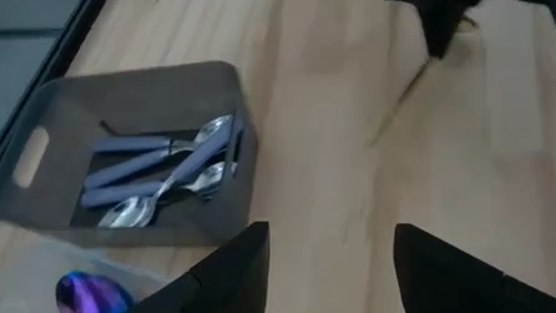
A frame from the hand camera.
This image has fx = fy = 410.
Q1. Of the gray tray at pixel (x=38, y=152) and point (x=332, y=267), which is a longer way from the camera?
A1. the gray tray at pixel (x=38, y=152)

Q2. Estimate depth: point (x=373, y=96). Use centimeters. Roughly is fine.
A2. 39 cm

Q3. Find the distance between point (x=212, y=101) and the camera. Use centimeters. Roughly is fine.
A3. 38 cm

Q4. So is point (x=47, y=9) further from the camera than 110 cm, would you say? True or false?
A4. true

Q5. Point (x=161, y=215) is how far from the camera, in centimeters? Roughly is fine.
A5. 37 cm

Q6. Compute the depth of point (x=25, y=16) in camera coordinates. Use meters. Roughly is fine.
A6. 2.30 m

